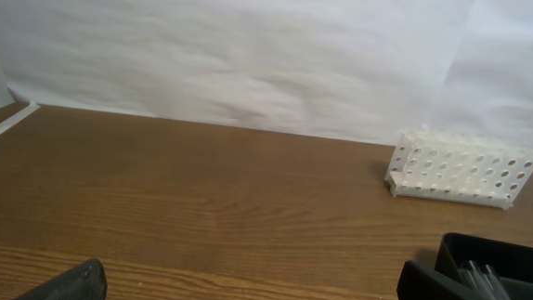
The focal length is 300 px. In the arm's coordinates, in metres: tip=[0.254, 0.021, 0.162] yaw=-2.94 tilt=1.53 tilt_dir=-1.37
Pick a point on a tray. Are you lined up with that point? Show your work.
Tray: pixel (507, 253)
Going straight down, the gripper lands: below the image
Error right in the image ≈ 0.287 m
Error up in the image ≈ 0.194 m
Image right, in the arm's axes = (cos(yaw), sin(yaw)) = (cos(-2.94), sin(-2.94)) = (-0.980, -0.200)
Image up, in the arm's axes = (-sin(yaw), cos(yaw)) = (0.200, -0.980)
Move = error right * image right + error up * image up = 0.287 * (-0.980, -0.200) + 0.194 * (0.200, -0.980) = (-0.242, -0.248) m
New position = tip + move = (0.254, 0.021) + (-0.242, -0.248) = (0.012, -0.227) m
Distance to move = sqrt((-0.242)^2 + (-0.248)^2) = 0.347 m
Lined up (within 0.02 m)? 0.347 >= 0.02, so no
